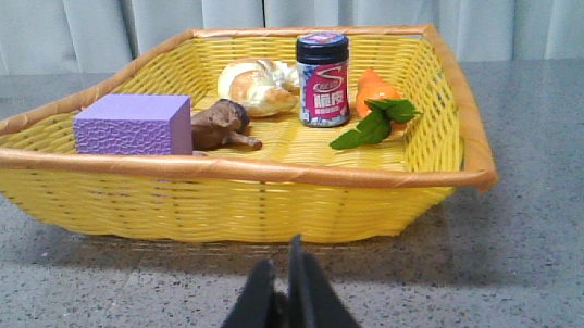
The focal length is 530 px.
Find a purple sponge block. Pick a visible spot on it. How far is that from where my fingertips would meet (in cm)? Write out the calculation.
Where the fingertips would meet: pixel (289, 299), depth ≈ 11.7 cm
Purple sponge block: pixel (121, 124), depth ≈ 32.8 cm
Ahead = object depth - fingertip depth = 32.8 - 11.7 = 21.1 cm
Right of the fingertips ≈ -9.8 cm
Down from the fingertips ≈ -4.9 cm
Total distance = √(ahead² + right² + down²) = √(21.1² + (-9.8)² + (-4.9)²) = 23.8 cm
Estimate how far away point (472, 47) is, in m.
0.734
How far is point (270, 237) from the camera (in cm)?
29.5
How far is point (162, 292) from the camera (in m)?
0.286
